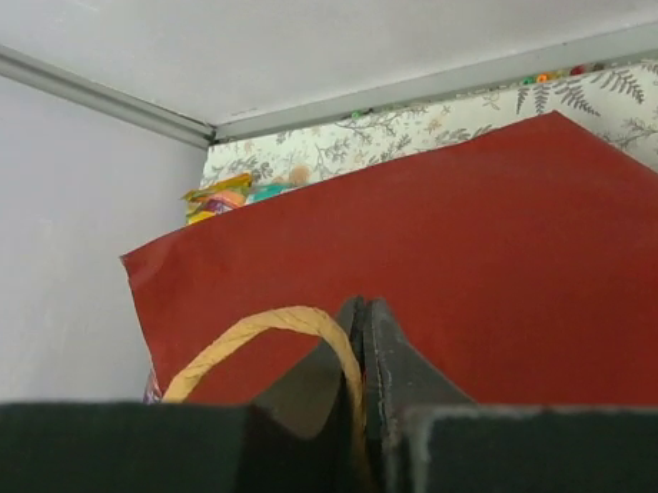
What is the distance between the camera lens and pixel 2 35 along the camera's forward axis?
2.061 feet

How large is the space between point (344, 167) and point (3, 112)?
43.1 cm

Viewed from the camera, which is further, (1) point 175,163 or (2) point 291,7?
(1) point 175,163

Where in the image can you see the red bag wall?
(550, 260)

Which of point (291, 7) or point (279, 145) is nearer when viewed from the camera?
point (291, 7)

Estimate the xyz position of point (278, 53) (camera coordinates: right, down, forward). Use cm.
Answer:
(-5.0, -19.1, 55.3)

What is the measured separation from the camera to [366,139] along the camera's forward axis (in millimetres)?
564

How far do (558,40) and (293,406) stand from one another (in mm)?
439

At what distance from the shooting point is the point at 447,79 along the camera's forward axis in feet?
1.678

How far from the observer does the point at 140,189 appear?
2.659 feet

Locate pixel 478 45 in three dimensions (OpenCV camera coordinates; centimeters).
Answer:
(12.7, -17.1, 46.4)

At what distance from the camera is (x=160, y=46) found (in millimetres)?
584

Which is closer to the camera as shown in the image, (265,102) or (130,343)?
(265,102)

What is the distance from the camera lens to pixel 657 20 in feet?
1.220

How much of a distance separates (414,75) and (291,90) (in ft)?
0.537

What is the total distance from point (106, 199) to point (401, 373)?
2.501 feet

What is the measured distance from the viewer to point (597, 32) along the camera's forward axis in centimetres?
40.3

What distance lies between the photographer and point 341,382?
0.290 ft
